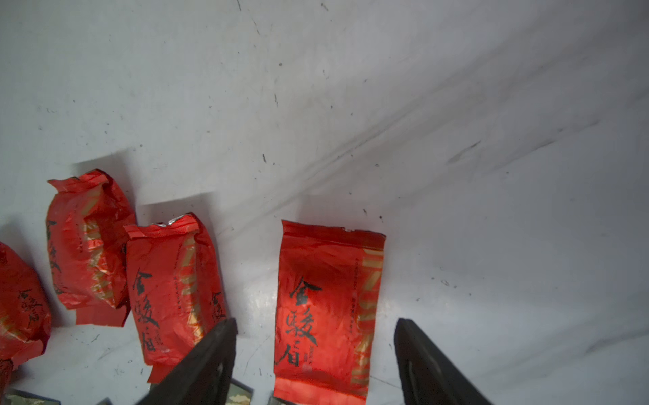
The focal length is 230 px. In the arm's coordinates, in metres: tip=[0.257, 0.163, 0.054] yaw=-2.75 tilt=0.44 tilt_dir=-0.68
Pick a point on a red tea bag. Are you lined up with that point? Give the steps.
Red tea bag: at (330, 259)
Where the gripper would land: (324, 311)
Offset right in the image ≈ 0.002 m
Offset up in the image ≈ 0.024 m
Image right, in the arm's axes = (cos(yaw), sin(yaw)) = (cos(-2.75), sin(-2.75)) = (-0.924, -0.382)
Image up, in the arm's axes = (-sin(yaw), cos(yaw)) = (0.382, -0.924)
Move = offset right * image right + offset up * image up = 0.002 * (-0.924, -0.382) + 0.024 * (0.382, -0.924) = (0.007, -0.023) m
Target = tip + move = (0.257, 0.163) + (0.007, -0.023) = (0.264, 0.140) m
Distance to move = sqrt(0.007^2 + (-0.023)^2) = 0.024 m
Lined up (within 0.02 m)? 0.024 >= 0.02, so no
